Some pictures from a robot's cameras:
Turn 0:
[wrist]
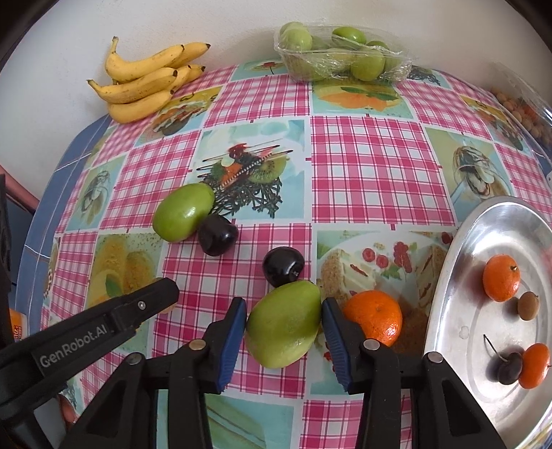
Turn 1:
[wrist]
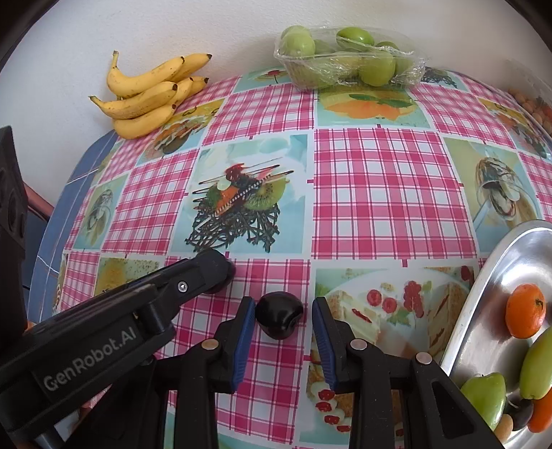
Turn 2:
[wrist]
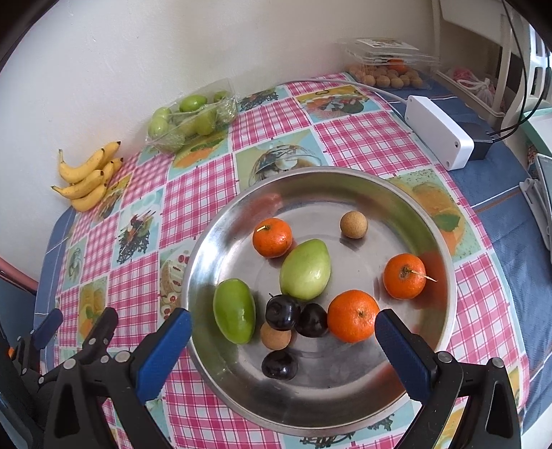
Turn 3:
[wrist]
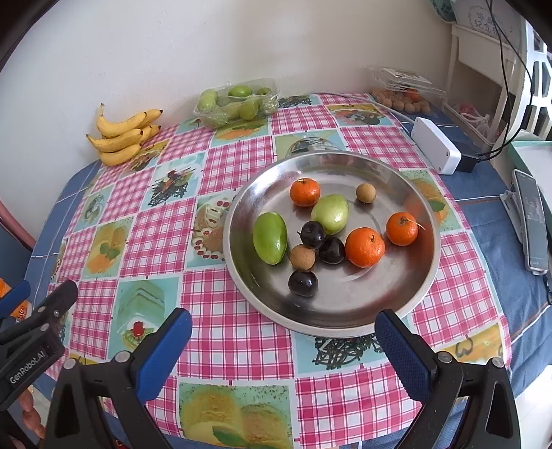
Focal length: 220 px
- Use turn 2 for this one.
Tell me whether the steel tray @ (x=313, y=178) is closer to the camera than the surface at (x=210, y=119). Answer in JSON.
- {"estimate": true}
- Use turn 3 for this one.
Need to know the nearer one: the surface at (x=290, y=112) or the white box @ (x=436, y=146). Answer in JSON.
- {"estimate": "white box @ (x=436, y=146)"}
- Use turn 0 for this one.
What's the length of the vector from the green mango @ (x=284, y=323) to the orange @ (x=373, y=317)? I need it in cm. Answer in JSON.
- {"estimate_cm": 4.7}
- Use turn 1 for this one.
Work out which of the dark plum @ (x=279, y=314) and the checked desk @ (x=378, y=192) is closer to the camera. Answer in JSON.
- {"estimate": "dark plum"}
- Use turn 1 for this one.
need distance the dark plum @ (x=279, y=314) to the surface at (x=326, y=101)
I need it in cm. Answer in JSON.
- {"estimate_cm": 22.0}
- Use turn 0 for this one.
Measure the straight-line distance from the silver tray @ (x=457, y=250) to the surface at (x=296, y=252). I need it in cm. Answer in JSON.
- {"estimate_cm": 10.5}
